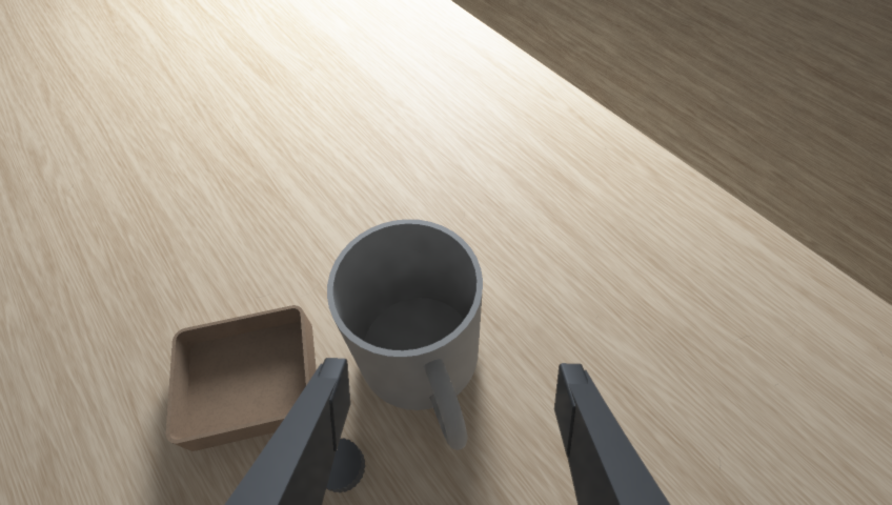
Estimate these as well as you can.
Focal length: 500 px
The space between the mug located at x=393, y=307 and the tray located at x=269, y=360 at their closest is 0.028 m.
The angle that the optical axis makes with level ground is 58°.
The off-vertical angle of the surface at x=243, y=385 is 90°.
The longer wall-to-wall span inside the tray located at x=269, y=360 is 0.078 m.
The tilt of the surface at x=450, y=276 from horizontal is 90°.
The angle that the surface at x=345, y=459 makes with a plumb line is 90°.
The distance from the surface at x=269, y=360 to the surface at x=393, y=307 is 0.087 m.
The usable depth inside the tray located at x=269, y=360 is 0.020 m.
